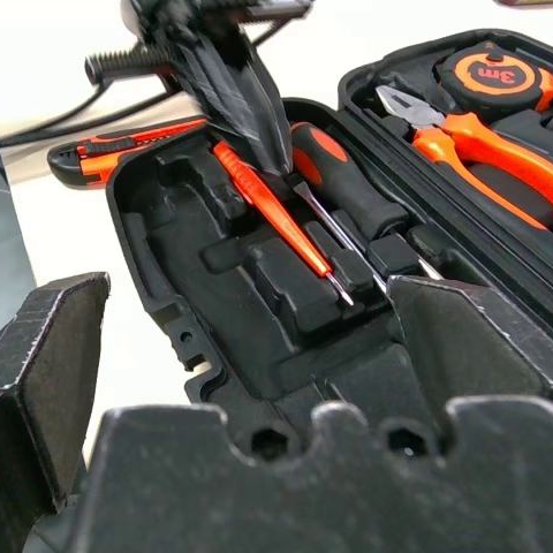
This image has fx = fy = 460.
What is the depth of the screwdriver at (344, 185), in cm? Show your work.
True size ≈ 2.2 cm
Endpoints: (330, 200), (360, 170)
Apparent size = sqrt((360 - 330)^2 + (200 - 170)^2) = 42 px
Depth = focal length * true size / apparent size = 460 * 2.2 / 42 = 24.1 cm
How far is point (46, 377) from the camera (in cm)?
6.5
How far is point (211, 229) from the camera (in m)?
0.24
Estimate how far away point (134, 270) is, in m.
0.21
